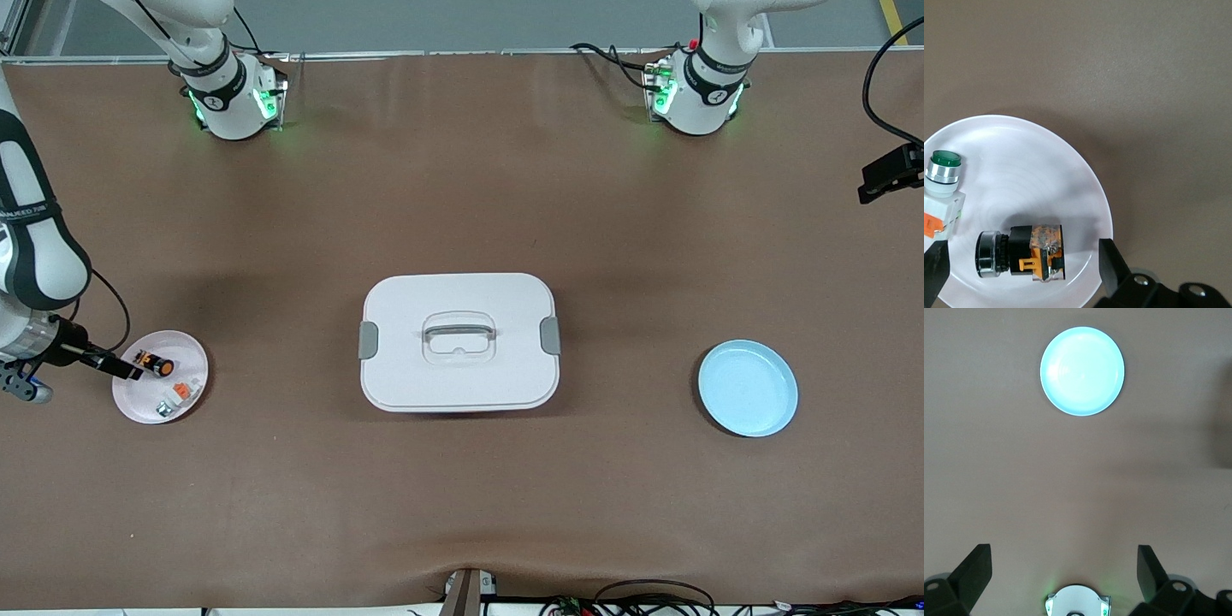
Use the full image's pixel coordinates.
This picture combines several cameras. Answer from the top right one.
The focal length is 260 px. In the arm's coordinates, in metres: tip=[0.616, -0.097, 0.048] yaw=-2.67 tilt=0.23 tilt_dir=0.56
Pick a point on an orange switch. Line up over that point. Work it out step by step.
Orange switch: pixel (1019, 253)
Spot straight below the gripper: (1042, 212)
Gap right in the picture ≈ -0.010 m
Gap up in the picture ≈ -0.020 m
Picture right, in the arm's axes = (cos(yaw), sin(yaw)) = (cos(-2.67), sin(-2.67)) = (-0.891, -0.454)
Picture up, in the arm's axes = (-sin(yaw), cos(yaw)) = (0.454, -0.891)
Move = gap right × picture right + gap up × picture up = -0.010 × (-0.891, -0.454) + (-0.020) × (0.454, -0.891) = (0.000, 0.022) m
New position = tip + move = (0.616, -0.097) + (0.000, 0.022) = (0.616, -0.075) m
Distance to move = √(0.000² + 0.022²) = 0.022 m
Lined up before moving (within 0.02 m)? 0.022 ≥ 0.02, so no
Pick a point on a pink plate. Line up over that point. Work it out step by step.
Pink plate: pixel (1026, 163)
Spot straight below the gripper: (1042, 212)
Gap right in the picture ≈ -0.012 m
Gap up in the picture ≈ 0.042 m
Picture right, in the arm's axes = (cos(yaw), sin(yaw)) = (cos(-2.67), sin(-2.67)) = (-0.891, -0.454)
Picture up, in the arm's axes = (-sin(yaw), cos(yaw)) = (0.454, -0.891)
Move = gap right × picture right + gap up × picture up = -0.012 × (-0.891, -0.454) + 0.042 × (0.454, -0.891) = (0.030, -0.032) m
New position = tip + move = (0.616, -0.097) + (0.030, -0.032) = (0.646, -0.129) m
Distance to move = √(0.030² + (-0.032)²) = 0.044 m
Lined up before moving (within 0.02 m)? 0.044 ≥ 0.02, so no
